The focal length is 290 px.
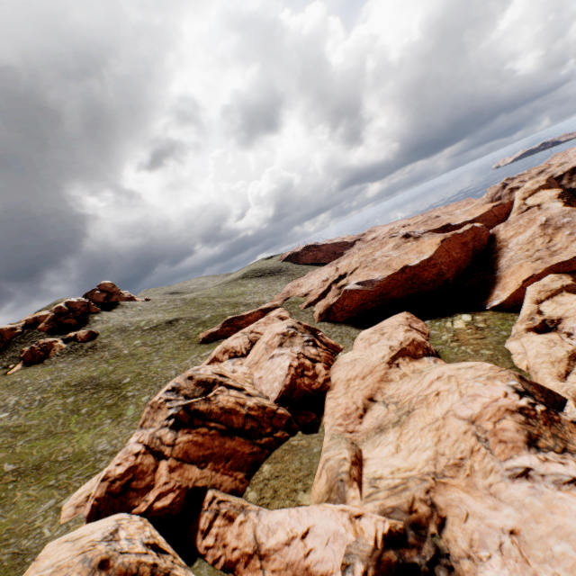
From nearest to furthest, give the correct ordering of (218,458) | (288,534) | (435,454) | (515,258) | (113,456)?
(288,534)
(435,454)
(218,458)
(113,456)
(515,258)

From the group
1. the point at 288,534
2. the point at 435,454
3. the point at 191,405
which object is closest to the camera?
the point at 288,534

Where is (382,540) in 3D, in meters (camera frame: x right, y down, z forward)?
(5.21, 13.98, 15.95)

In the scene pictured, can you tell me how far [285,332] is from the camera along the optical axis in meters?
38.6

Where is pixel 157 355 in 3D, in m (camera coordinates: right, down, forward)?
(-22.71, 11.78, 49.94)

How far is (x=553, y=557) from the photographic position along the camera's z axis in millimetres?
13398

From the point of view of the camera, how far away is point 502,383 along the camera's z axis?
20297mm

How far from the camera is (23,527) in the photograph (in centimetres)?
2267

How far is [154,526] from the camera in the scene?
19891 millimetres

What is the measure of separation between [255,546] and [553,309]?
130 feet

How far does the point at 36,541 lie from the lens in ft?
70.8

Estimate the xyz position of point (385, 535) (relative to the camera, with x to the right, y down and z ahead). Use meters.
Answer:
(5.48, 13.92, 16.17)

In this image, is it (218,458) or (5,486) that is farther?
(5,486)

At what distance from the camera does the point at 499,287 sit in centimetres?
4450

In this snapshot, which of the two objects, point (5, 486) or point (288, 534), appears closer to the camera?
point (288, 534)

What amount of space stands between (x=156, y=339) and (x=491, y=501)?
2146 inches

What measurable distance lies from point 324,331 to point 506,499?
33.5 metres

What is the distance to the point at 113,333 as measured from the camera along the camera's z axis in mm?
59594

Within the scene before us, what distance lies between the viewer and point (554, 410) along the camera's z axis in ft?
61.0

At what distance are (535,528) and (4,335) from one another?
278ft

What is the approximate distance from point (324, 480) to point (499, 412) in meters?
12.7

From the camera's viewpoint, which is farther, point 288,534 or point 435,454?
point 435,454

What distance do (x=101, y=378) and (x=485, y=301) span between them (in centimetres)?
6097
